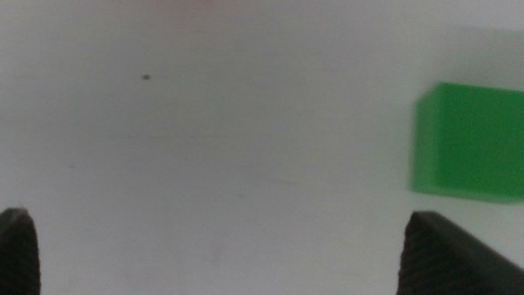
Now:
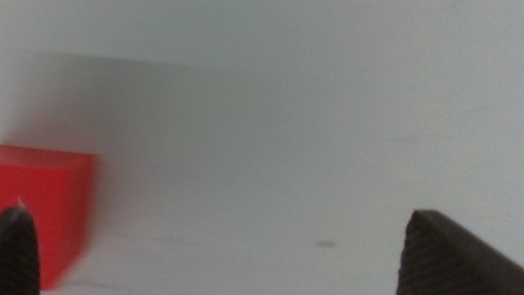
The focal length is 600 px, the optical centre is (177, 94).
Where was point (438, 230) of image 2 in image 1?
on the gripper
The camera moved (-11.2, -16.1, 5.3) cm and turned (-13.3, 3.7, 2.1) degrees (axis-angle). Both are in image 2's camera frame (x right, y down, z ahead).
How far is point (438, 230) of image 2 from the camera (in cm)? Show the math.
Match in image 1: it moves with the camera, so can't triangulate
Depth ≈ 10.5 cm
